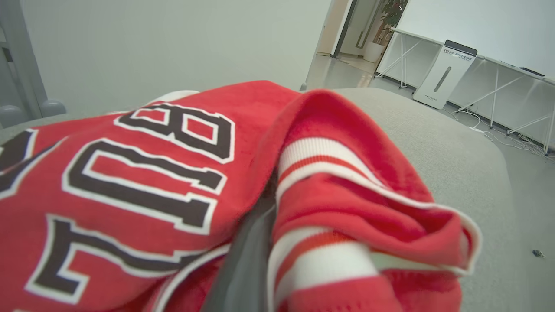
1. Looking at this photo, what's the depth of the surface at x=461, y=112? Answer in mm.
2662
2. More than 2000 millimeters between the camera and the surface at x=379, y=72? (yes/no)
Yes.
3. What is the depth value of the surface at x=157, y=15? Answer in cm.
49.0
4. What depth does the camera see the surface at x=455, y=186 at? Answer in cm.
29.5
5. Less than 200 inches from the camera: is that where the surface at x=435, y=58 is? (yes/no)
Yes.
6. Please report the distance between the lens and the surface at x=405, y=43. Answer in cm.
283.8
